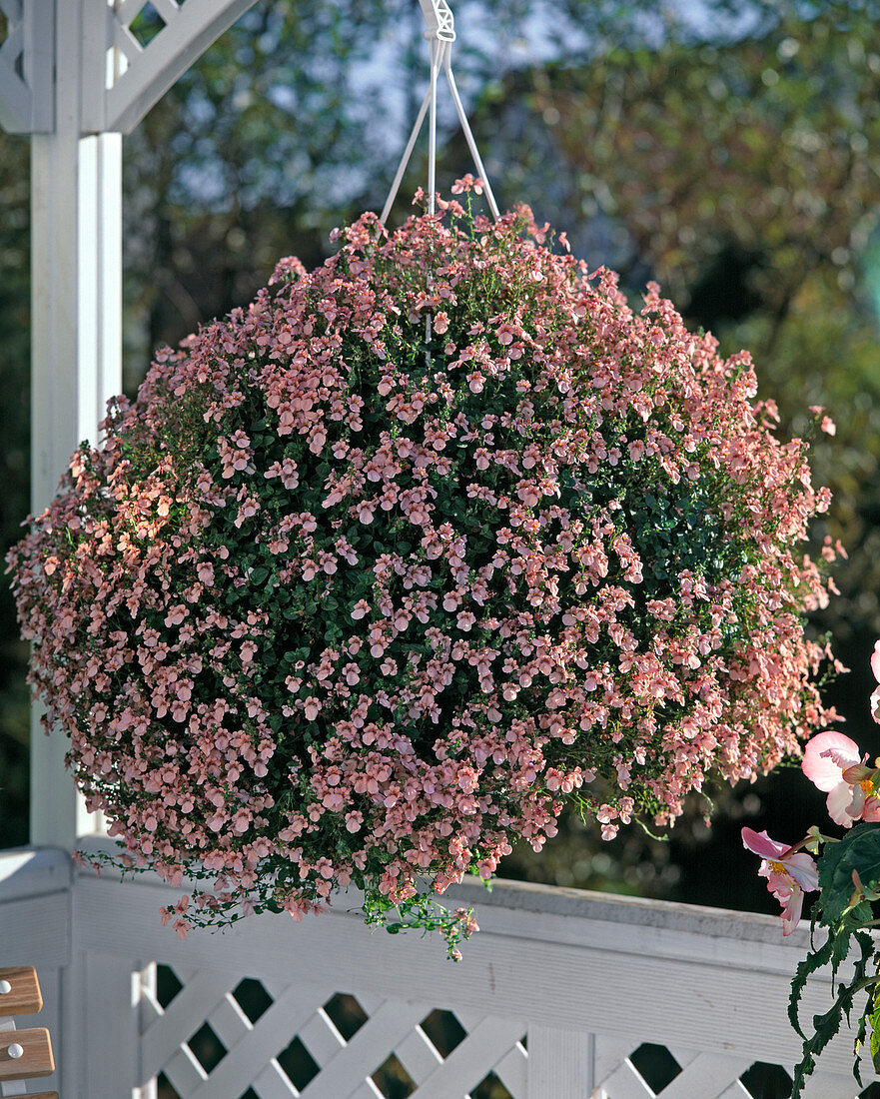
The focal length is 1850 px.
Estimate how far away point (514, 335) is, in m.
1.398
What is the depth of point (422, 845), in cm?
134.9
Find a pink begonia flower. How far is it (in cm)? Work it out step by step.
Pixel: (783, 874)
Edges: (749, 827), (800, 918)
Size in pixels = sqrt((800 - 749)^2 + (918 - 827)^2) = 104 px
Real size ≈ 7.8 cm
Distance from the camera = focal length * real size / size in pixels = 1850 * 7.8 / 104 = 138.8 cm
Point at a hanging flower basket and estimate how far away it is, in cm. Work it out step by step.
Pixel: (418, 578)
Edges: (35, 690), (800, 453)
Size in pixels = sqrt((800 - 35)^2 + (690 - 453)^2) = 801 px
Real size ≈ 60.8 cm
Distance from the camera = focal length * real size / size in pixels = 1850 * 60.8 / 801 = 140.4 cm
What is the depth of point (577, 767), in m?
1.383
